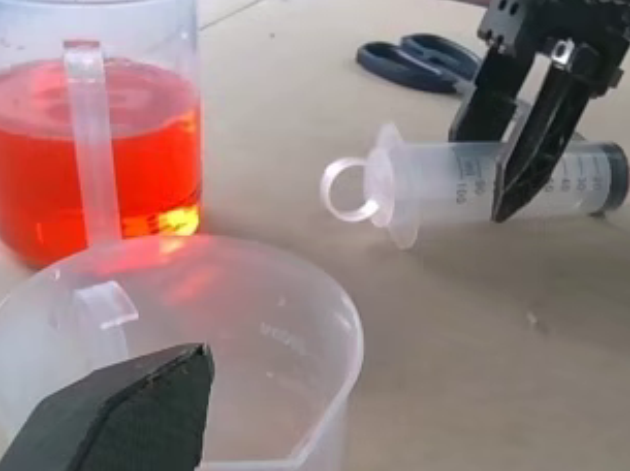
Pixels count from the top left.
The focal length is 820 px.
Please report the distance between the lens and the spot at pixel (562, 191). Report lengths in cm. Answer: About 39.2 cm
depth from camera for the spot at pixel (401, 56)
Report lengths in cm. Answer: About 57.8 cm
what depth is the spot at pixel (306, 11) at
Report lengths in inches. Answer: About 27.0 in
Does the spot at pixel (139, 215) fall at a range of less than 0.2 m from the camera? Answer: No
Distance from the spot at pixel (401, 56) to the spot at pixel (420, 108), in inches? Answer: About 2.5 in
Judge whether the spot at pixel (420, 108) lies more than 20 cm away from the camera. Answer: Yes
